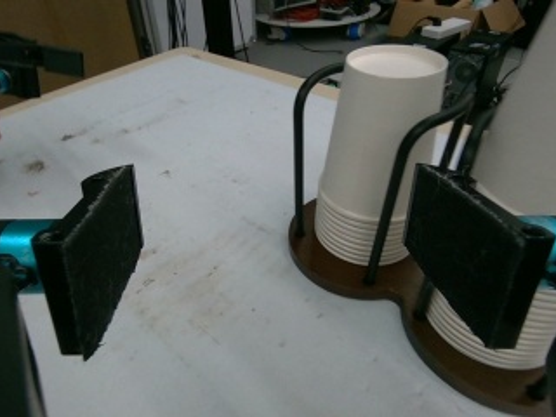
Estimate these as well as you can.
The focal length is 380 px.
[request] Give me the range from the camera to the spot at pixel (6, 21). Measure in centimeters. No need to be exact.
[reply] 133
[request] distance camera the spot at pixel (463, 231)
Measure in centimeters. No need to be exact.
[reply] 9
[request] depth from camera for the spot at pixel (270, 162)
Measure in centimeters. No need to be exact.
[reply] 39
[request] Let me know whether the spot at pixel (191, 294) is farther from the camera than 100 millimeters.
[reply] yes
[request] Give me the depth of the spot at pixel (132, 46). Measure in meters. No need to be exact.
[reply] 1.80
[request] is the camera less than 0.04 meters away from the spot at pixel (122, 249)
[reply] no
